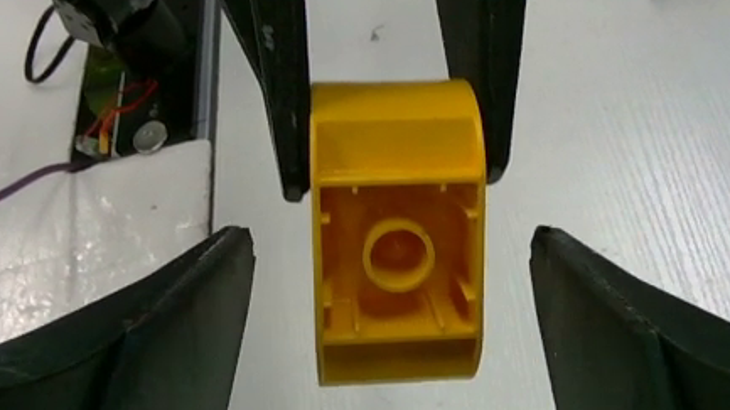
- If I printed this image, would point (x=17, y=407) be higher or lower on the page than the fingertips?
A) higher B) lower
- B
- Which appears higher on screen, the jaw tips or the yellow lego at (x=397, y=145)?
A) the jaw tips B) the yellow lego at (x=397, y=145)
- B
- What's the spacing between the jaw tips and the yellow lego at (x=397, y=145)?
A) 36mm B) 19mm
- A
